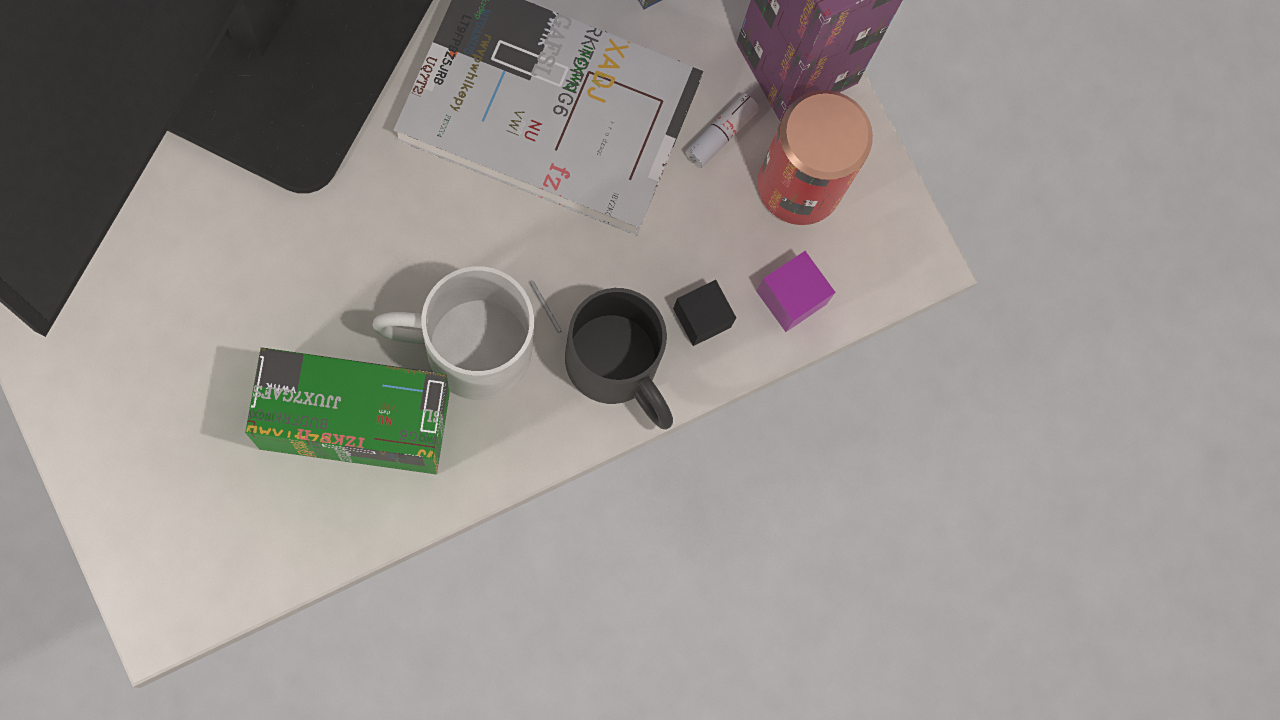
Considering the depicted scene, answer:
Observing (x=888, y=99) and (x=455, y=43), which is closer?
(x=455, y=43)

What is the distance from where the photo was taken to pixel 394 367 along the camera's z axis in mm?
1237

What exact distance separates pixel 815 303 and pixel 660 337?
0.402ft

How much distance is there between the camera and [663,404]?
49.45 inches

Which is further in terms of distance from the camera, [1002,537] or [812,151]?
[1002,537]

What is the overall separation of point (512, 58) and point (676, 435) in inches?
32.29

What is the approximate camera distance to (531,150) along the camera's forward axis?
133.2 cm

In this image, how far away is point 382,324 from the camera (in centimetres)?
124.8

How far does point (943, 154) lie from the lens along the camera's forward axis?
218.7cm

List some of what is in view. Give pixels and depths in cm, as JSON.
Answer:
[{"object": "mug", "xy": [471, 331], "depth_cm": 131.9}, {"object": "can", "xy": [814, 157], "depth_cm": 124.3}]

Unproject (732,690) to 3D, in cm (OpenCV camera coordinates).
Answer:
(10.6, 37.8, 203.3)

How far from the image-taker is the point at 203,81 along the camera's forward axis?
4.389ft

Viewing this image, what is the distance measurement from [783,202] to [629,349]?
15.8cm

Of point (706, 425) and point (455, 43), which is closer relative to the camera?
point (455, 43)

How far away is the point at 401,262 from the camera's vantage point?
1.330m

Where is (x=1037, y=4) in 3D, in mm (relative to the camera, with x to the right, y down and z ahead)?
(500, -447, 2238)

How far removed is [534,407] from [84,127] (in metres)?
0.402

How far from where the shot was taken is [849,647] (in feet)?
6.736
